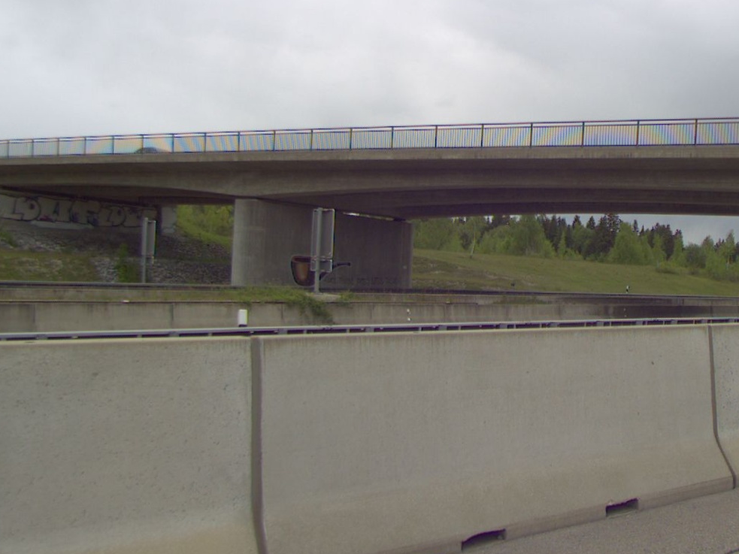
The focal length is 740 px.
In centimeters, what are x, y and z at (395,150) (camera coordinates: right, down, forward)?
(140, -611, 3760)

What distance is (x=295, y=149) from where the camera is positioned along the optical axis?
41.3 m

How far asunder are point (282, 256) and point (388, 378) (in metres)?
42.5

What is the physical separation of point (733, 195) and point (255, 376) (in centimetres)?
3709

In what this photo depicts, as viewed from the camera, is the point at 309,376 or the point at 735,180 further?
the point at 735,180

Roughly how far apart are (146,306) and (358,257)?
28.0 m

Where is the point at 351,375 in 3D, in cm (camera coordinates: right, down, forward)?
(-9, 50, 399)

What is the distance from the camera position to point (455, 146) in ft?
118

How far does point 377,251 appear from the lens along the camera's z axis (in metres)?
50.4

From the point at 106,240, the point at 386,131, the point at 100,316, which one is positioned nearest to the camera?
the point at 100,316

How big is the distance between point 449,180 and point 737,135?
571 inches

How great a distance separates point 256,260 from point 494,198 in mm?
14462

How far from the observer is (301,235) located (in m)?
47.0

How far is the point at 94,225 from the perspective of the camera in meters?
62.4

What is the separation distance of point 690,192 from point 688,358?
114 ft

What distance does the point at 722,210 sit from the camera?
4019 cm

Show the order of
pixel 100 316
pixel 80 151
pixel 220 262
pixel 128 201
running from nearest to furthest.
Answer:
pixel 100 316
pixel 80 151
pixel 220 262
pixel 128 201

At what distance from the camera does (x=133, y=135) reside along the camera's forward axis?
157ft

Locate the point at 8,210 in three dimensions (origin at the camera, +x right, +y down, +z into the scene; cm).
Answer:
(-2583, -470, 5904)

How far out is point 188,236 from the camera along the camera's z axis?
217 ft

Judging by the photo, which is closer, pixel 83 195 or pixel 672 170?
pixel 672 170

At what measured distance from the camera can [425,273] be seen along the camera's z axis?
6865 centimetres

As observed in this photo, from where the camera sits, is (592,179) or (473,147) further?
(473,147)
